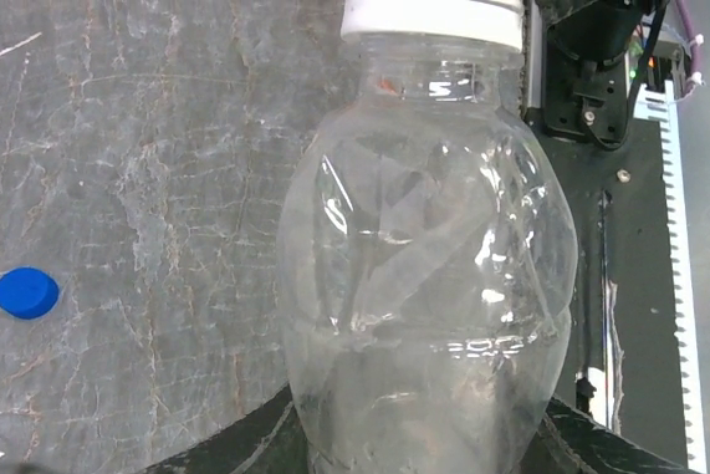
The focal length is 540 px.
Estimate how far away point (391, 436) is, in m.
0.086
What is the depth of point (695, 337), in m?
0.375
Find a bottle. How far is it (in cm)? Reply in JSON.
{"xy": [428, 237], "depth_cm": 8.2}
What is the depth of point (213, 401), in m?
0.320
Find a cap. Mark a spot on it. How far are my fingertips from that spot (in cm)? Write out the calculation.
Where the fingertips would meet: at (416, 367), depth ≈ 14.9 cm
Cap: at (25, 289), depth ≈ 31.7 cm
Ahead = object depth − fingertip depth = 31.7 − 14.9 = 16.8 cm
Right of the fingertips ≈ -23.5 cm
Down from the fingertips ≈ -2.5 cm
Distance = √(ahead² + right² + down²) = √(16.8² + (-23.5)² + (-2.5)²) = 29.0 cm
